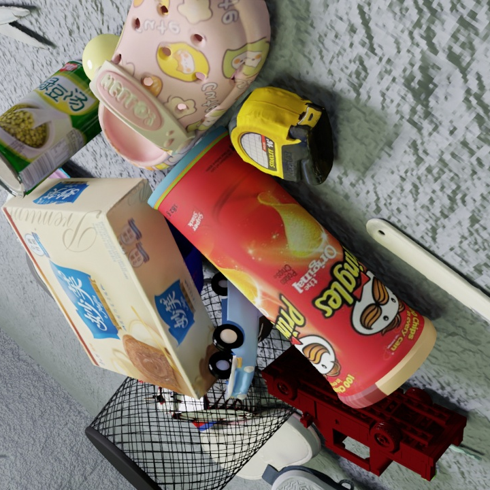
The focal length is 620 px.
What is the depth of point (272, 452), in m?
0.886
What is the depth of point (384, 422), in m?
0.532
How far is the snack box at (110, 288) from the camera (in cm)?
57.6
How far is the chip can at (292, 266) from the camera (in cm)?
46.4
